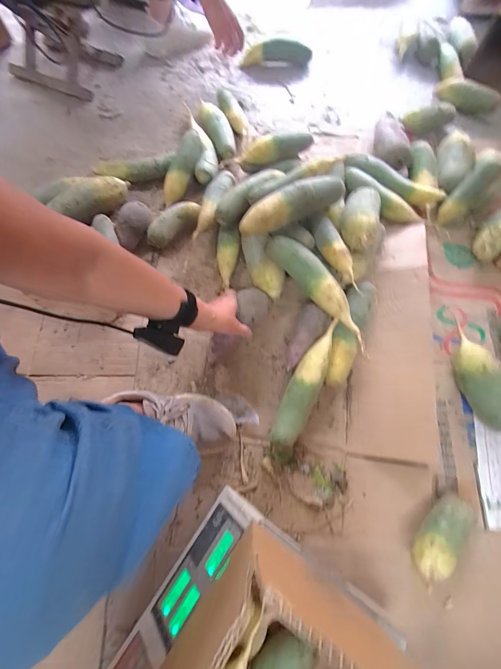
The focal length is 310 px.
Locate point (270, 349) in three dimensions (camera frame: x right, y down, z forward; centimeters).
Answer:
(4.3, 3.2, 64.7)

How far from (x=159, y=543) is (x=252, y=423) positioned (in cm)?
24.9

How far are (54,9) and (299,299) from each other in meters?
0.858

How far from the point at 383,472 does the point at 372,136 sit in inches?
33.35

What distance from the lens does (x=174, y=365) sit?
625mm

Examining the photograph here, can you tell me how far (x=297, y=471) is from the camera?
0.555 metres

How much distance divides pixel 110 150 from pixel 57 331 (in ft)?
1.716

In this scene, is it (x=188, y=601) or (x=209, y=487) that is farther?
(x=209, y=487)

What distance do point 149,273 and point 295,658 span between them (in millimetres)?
462

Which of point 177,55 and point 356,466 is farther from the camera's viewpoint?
point 177,55

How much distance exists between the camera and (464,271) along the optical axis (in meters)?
0.703

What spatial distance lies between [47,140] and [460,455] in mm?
1293

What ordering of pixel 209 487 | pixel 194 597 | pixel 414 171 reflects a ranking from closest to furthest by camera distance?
pixel 194 597 < pixel 209 487 < pixel 414 171

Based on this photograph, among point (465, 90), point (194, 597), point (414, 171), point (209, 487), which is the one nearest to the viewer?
point (194, 597)

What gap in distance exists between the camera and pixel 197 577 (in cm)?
46.4

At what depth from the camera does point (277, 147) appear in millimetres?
726

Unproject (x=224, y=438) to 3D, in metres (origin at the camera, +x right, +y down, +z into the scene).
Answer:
(-0.045, 0.182, 0.541)

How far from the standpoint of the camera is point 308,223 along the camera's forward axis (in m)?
0.612

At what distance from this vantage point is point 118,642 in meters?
0.481

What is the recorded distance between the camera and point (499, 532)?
0.553 meters

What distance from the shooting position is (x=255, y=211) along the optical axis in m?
0.567

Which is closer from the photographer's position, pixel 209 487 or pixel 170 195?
pixel 209 487

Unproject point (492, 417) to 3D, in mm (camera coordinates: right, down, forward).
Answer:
(434, 149, 552)
